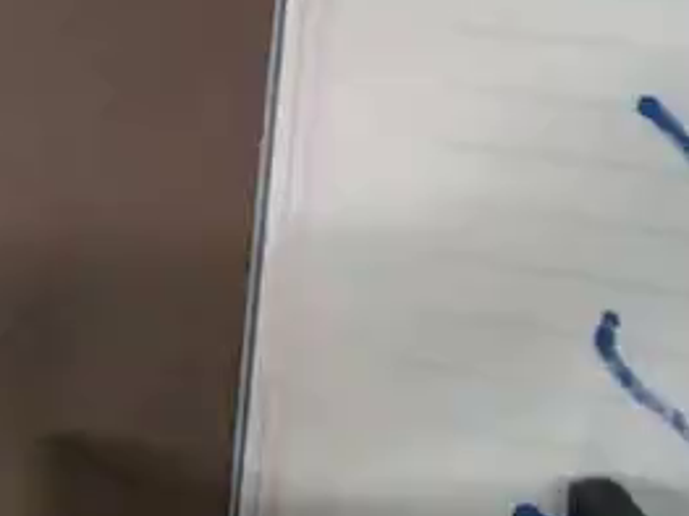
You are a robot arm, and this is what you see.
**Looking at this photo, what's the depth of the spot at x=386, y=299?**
0.148 m

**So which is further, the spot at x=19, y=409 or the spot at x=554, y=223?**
the spot at x=19, y=409

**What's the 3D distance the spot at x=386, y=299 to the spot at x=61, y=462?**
0.059 m

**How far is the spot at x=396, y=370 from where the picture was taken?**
0.149 m

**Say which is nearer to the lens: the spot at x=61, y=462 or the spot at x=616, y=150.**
the spot at x=616, y=150

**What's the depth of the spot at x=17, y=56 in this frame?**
0.156 m

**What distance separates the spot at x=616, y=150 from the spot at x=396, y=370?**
0.044 m

